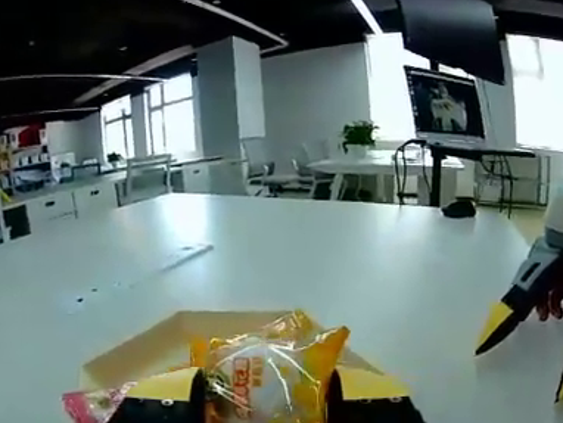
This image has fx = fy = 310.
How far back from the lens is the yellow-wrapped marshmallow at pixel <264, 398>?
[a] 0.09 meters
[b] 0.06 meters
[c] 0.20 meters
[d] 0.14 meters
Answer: a
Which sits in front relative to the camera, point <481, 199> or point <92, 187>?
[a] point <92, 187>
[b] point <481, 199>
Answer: a
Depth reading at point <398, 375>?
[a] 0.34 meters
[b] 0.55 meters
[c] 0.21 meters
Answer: c
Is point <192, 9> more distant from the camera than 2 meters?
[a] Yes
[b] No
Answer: a
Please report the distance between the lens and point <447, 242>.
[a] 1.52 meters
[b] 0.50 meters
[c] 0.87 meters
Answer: b
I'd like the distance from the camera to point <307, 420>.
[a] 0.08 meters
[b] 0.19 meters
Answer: a
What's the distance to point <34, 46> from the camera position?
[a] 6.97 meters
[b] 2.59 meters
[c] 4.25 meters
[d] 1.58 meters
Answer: b
